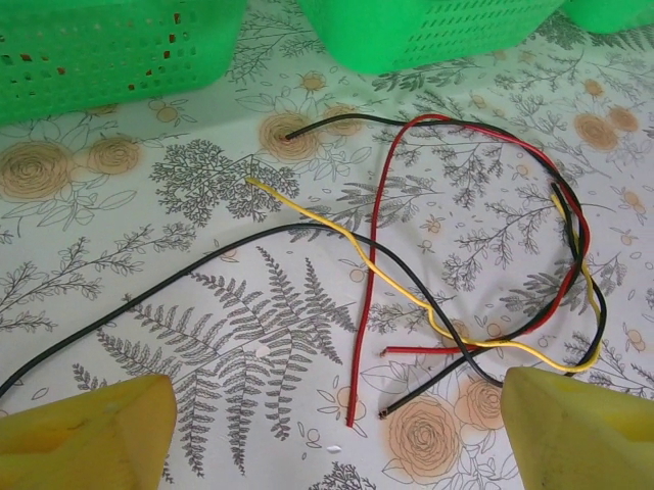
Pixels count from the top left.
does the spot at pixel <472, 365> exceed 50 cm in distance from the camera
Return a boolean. false
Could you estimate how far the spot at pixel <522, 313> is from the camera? 24.3 cm
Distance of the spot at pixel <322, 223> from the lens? 23.9 cm
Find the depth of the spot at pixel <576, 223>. 28.2 cm
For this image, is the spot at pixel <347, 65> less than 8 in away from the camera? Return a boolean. false
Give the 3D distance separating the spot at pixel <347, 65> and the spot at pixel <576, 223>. 20.1 cm
